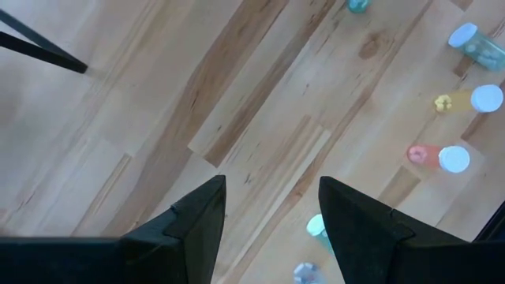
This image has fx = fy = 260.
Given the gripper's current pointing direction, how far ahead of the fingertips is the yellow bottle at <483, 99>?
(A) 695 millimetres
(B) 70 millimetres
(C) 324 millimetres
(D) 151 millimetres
D
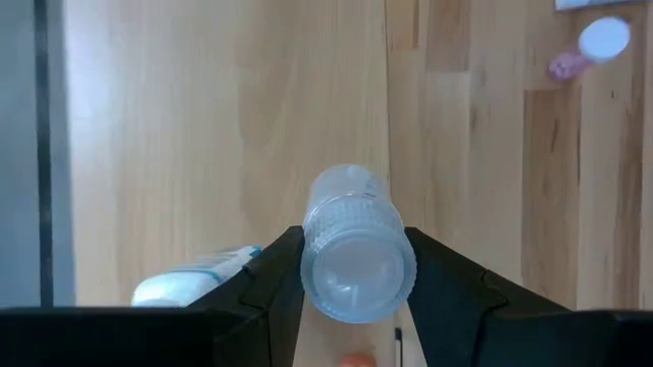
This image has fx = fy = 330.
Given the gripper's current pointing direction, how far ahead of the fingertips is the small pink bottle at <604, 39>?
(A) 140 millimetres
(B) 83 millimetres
A
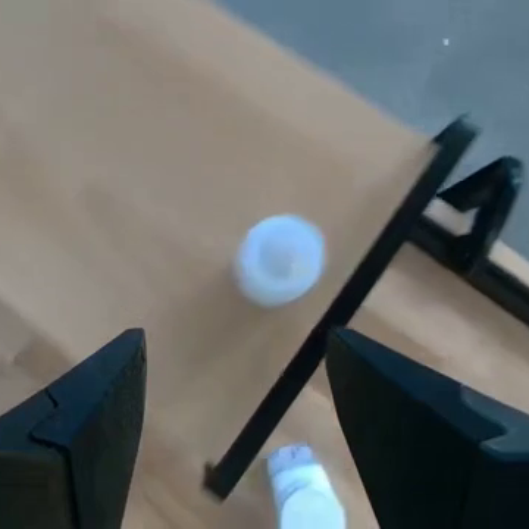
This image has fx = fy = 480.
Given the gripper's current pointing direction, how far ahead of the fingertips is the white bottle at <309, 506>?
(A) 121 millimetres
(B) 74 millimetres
A
